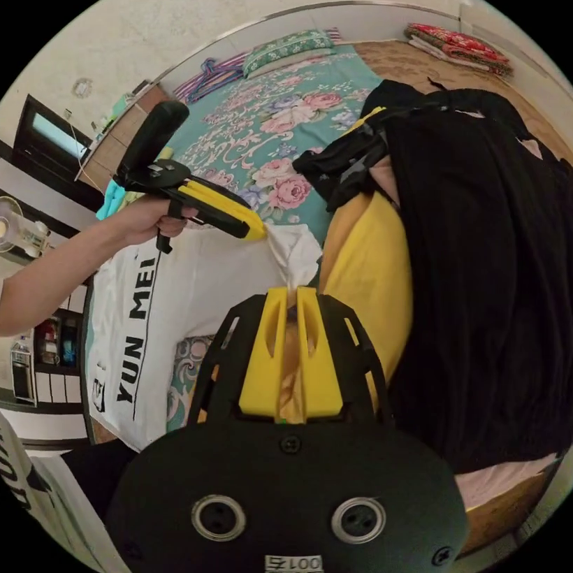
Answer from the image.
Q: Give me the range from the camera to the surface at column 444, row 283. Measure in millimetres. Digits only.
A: 134
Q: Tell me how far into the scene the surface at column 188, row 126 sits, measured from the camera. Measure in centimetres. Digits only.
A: 81.5
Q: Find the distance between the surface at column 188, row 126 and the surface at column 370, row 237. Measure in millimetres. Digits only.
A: 1238
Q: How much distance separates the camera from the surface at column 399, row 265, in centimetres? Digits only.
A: 18.2
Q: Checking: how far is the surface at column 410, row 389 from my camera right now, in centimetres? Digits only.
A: 13.2
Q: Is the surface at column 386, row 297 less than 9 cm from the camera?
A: no
